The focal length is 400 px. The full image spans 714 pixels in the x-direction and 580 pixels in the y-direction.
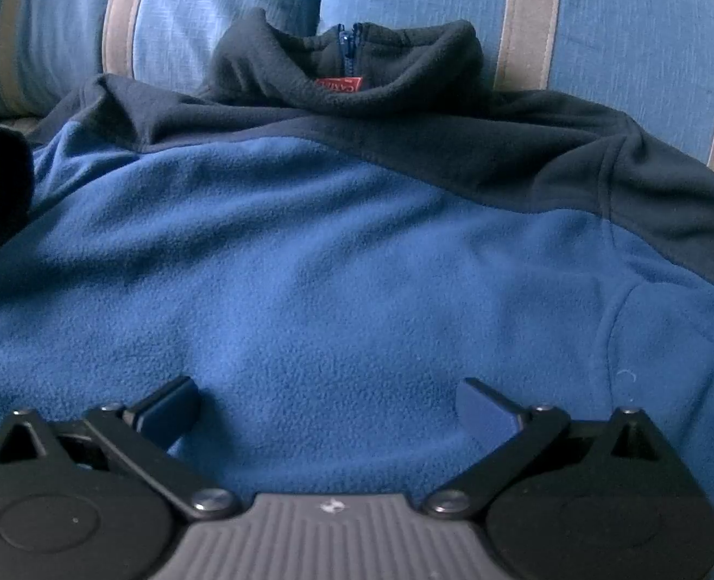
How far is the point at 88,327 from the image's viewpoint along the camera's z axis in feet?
0.46

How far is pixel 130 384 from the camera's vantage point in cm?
12.4

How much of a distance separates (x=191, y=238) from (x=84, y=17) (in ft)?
1.14

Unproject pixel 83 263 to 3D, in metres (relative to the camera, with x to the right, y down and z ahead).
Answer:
(-0.124, -0.012, 0.154)

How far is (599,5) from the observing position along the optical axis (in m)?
0.22

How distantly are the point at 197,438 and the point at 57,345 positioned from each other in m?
0.07

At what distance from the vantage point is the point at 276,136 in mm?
232

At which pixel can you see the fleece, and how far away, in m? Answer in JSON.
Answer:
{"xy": [332, 272], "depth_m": 0.177}

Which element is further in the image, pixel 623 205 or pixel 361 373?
pixel 623 205

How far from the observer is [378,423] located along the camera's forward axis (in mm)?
131

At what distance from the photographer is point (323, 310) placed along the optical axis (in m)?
0.16

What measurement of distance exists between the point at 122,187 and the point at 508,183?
0.765ft

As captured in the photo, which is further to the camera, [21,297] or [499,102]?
[499,102]

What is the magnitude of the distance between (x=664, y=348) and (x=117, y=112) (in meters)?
0.38

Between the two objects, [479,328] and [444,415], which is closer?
[444,415]

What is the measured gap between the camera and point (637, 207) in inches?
8.89

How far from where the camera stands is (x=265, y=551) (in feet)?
0.15

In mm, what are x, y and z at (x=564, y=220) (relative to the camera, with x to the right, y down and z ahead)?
(135, -45, 237)
